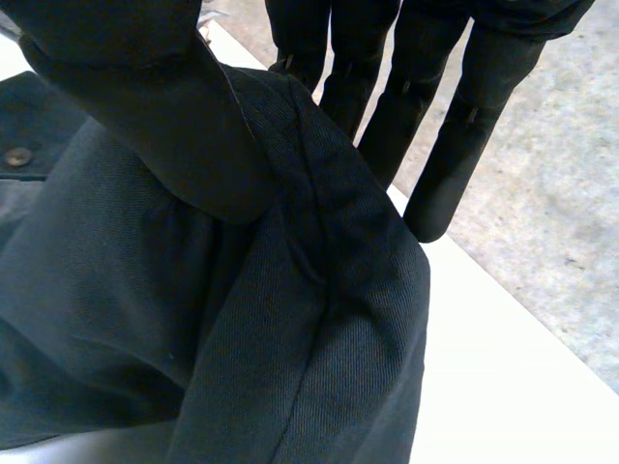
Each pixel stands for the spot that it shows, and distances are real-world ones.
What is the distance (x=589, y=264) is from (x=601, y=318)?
3.69 inches

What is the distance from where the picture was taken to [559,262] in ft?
2.028

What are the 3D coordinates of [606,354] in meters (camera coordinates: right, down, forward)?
(0.493, 0.206, 0.618)

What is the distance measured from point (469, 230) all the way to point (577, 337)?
0.249m

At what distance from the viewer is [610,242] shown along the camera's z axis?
574mm

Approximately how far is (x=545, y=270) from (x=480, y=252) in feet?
0.339

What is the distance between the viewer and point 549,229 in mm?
611

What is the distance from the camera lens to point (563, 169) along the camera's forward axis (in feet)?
1.899

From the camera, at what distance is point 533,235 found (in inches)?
24.63

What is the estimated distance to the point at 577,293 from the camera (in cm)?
61.6

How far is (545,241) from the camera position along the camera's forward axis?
62.0 centimetres

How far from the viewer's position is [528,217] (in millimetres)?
622

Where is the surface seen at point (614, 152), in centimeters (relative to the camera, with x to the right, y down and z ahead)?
(44.4, -11.0, 54.3)

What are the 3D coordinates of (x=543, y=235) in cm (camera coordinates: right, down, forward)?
(38.8, 1.1, 61.9)

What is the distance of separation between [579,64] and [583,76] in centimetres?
1.8

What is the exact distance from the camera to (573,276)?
613 mm

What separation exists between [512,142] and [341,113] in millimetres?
558

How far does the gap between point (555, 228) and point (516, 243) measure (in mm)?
61
